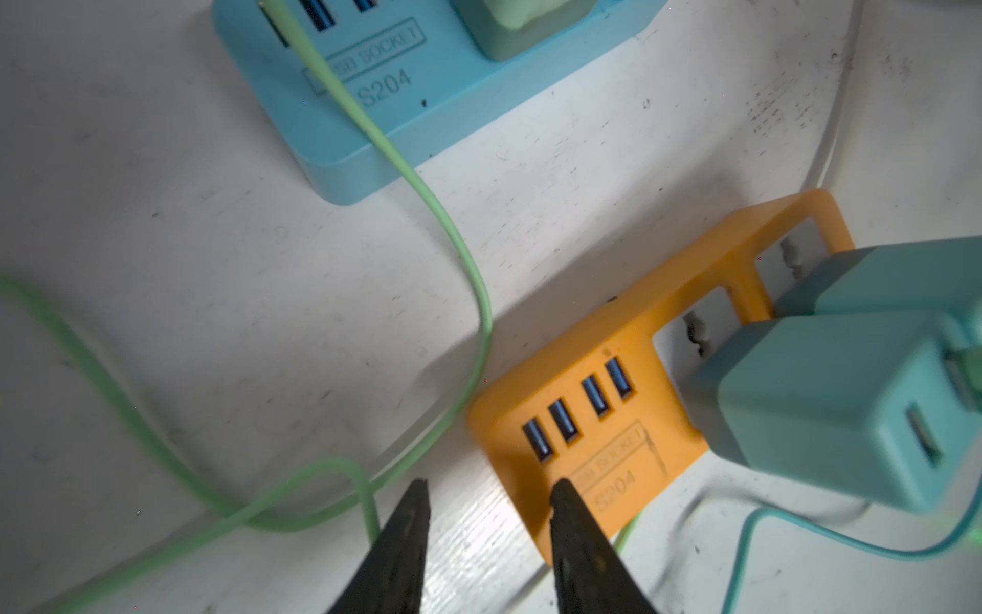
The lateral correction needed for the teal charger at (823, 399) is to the right.
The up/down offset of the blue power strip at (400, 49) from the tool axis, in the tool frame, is 10.3 cm up.
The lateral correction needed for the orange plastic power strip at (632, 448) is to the right.
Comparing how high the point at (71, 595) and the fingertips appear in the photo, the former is lower.
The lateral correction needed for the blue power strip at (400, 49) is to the left.
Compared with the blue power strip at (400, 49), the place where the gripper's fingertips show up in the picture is lower.
